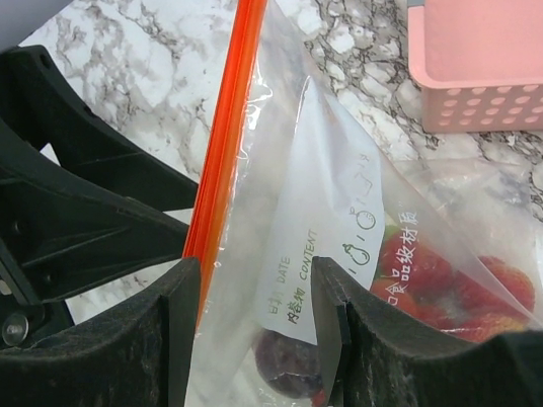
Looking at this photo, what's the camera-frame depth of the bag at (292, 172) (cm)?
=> 17.9 cm.
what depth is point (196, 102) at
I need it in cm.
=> 40.2 cm.
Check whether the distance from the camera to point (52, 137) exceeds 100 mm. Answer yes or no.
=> Yes.
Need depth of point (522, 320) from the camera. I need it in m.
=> 0.202 m.
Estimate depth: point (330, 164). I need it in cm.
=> 18.0 cm.
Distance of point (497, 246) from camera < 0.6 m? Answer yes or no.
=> Yes.
